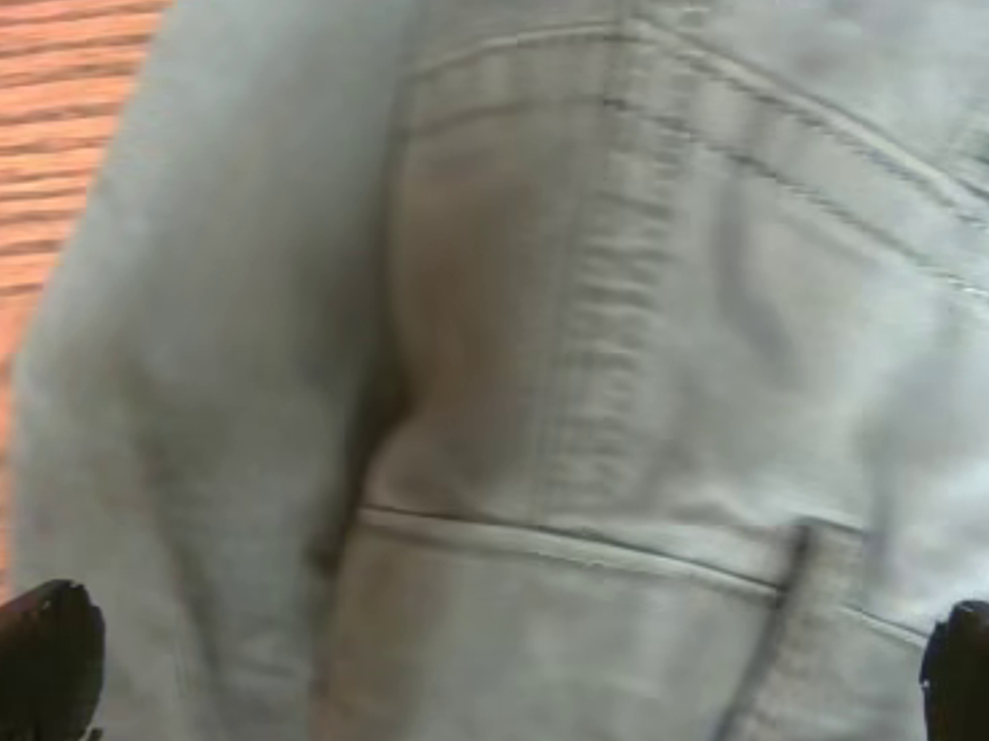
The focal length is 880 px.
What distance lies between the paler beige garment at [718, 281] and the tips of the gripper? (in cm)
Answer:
7.2
